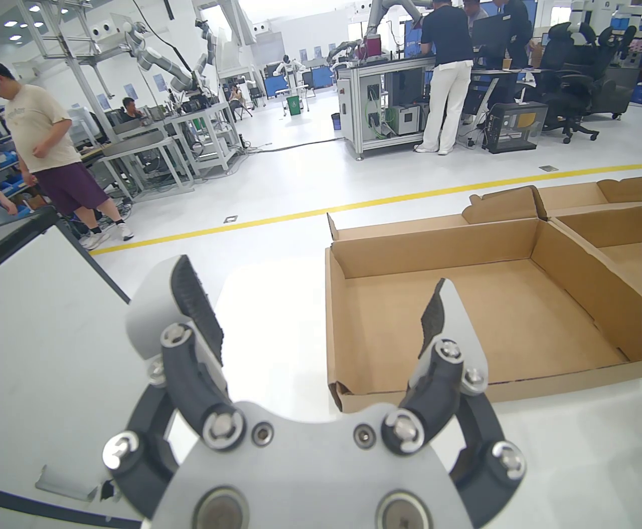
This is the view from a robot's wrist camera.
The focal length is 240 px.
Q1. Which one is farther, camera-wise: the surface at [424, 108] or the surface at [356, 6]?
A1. the surface at [356, 6]

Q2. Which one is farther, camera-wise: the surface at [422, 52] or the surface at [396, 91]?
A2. the surface at [396, 91]

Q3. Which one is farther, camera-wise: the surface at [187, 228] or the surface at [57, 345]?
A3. the surface at [187, 228]

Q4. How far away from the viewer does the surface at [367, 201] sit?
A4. 2.10 meters

